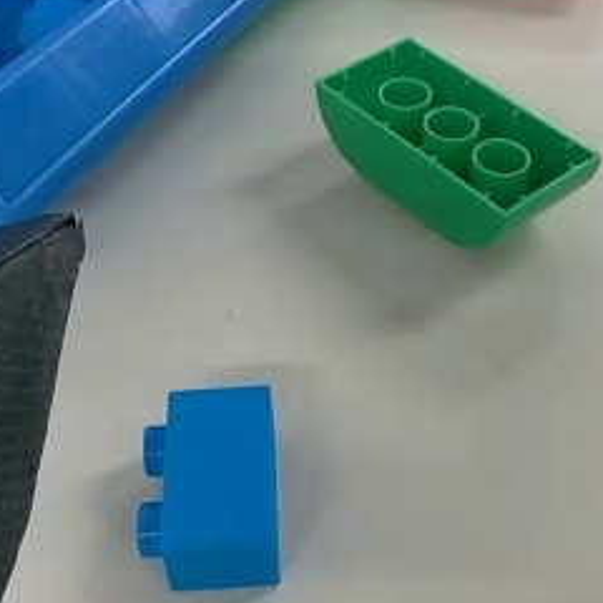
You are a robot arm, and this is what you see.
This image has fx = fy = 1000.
How broad is the green block at (x=471, y=162)? Measure in mm.
Answer: Roughly 33 millimeters.
